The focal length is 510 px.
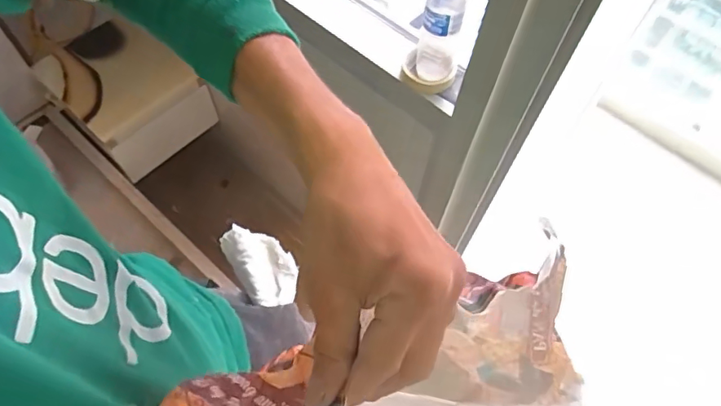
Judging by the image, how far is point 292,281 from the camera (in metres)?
0.649

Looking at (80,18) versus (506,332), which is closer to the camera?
(506,332)

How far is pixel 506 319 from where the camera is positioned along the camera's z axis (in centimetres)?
36.3

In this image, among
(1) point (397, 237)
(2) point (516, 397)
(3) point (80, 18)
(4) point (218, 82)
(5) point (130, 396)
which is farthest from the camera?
(3) point (80, 18)

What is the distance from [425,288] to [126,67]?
166.8 cm

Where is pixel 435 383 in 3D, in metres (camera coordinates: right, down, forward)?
(0.053, 0.128, 0.373)

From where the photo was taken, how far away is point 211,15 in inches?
11.09

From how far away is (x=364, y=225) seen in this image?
0.749 ft

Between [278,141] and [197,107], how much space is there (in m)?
0.299

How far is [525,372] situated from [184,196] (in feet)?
5.757

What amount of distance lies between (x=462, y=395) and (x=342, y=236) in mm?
195

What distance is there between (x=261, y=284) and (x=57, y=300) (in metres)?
0.380

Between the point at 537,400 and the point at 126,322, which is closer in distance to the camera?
the point at 126,322

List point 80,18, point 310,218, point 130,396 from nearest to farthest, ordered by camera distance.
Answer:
point 310,218
point 130,396
point 80,18

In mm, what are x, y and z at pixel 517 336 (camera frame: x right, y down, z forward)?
(111, 93, 367)

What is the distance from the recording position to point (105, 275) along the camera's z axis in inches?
11.88

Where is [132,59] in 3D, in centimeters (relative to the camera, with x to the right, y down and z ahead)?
(-73.2, -46.1, 161.6)

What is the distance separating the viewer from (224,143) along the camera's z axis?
183.7 centimetres

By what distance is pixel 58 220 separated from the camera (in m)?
0.279

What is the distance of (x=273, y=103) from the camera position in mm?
272

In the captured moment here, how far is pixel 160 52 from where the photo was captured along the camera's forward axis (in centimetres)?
162.2

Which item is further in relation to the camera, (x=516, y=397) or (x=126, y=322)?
(x=516, y=397)

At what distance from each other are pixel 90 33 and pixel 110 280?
5.082 feet
